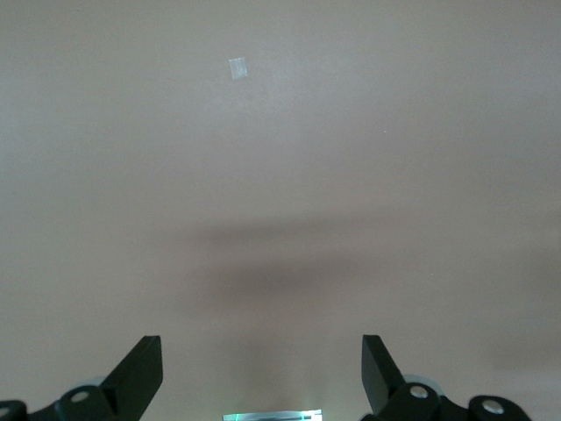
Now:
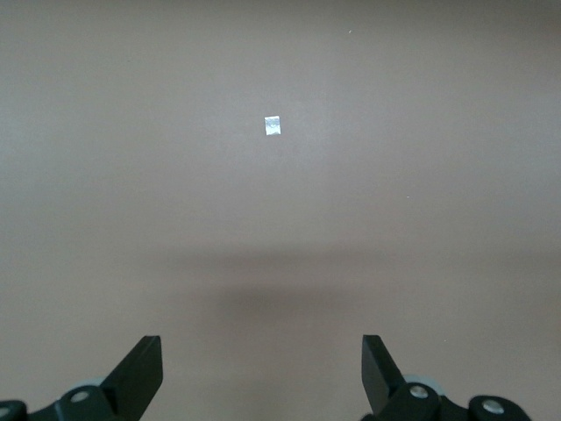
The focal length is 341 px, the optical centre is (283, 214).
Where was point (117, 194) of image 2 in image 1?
[89, 155]
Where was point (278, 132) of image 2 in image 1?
[244, 74]
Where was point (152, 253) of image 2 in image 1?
[133, 213]
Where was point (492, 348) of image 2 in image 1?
[479, 277]
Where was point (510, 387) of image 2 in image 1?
[498, 312]
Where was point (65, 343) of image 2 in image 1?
[62, 307]
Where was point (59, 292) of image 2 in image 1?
[47, 259]
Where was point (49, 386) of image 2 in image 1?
[54, 348]
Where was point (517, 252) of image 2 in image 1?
[501, 178]
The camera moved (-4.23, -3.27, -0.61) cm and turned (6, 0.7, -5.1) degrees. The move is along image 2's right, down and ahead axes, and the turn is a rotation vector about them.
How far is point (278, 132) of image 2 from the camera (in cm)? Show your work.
Same point in image 1: (244, 74)
Lens distortion: small
Without the rotation = (244, 74) rotated by (-6, -0.7, 5.1) degrees = (252, 111)
Shift in x = 252 - 278 = -26 px
Pixels from centre = 252 - 283 = -31 px
Depth = (focal length · move right - pixels from centre · move ahead) / shift = (341 · (-4.23) - (-31) · (-0.61)) / (-26) = (-1442.43 - 18.91) / (-26) = -1461.34 / (-26) = 56.2 cm
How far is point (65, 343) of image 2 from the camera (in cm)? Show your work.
Same point in image 1: (62, 307)
Lens distortion: small
Without the rotation = (62, 307) rotated by (-6, -0.7, 5.1) degrees = (39, 326)
Shift in x = 39 - 65 = -26 px
Pixels from centre = 39 - 283 = -244 px
Depth = (focal length · move right - pixels from centre · move ahead) / shift = (341 · (-4.23) - (-244) · (-0.61)) / (-26) = (-1442.43 - 148.84) / (-26) = -1591.27 / (-26) = 61.2 cm
